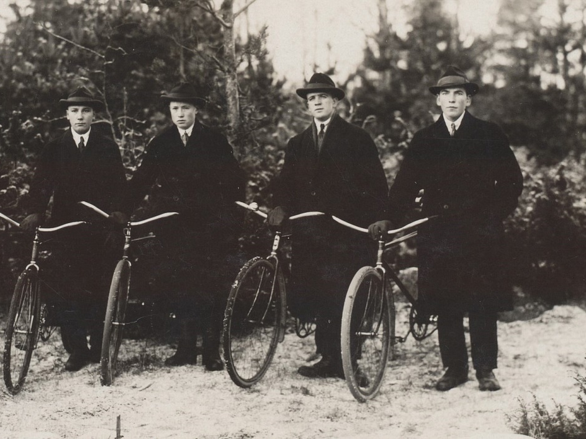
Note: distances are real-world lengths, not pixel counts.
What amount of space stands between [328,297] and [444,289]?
96 centimetres

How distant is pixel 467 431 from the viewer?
16.3 feet

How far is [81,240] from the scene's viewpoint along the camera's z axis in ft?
19.3

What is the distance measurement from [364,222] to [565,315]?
380 centimetres

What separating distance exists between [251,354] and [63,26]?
6447mm

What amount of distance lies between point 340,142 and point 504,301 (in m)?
1.88

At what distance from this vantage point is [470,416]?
5293 millimetres

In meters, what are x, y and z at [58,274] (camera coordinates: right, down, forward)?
(-1.97, 0.46, 5.88)

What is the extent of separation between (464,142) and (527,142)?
398 inches

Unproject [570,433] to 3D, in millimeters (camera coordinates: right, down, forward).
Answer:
(1800, 1393, 4594)

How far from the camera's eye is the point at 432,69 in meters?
13.7

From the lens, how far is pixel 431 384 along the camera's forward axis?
612 cm

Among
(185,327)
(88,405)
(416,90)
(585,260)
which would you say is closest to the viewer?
(88,405)

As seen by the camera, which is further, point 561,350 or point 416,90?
point 416,90

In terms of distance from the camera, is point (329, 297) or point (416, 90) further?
point (416, 90)

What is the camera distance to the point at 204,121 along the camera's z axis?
7.82 m

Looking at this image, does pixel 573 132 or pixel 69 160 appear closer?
pixel 69 160

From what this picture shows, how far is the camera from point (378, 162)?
5.85 metres

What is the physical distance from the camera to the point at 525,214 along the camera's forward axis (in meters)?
8.59

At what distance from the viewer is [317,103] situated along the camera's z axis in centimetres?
569

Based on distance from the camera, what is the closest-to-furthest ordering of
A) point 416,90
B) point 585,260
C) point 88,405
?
point 88,405
point 585,260
point 416,90

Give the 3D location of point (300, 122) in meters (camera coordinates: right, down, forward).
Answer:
(0.13, -1.75, 12.66)

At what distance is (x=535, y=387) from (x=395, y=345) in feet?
5.25
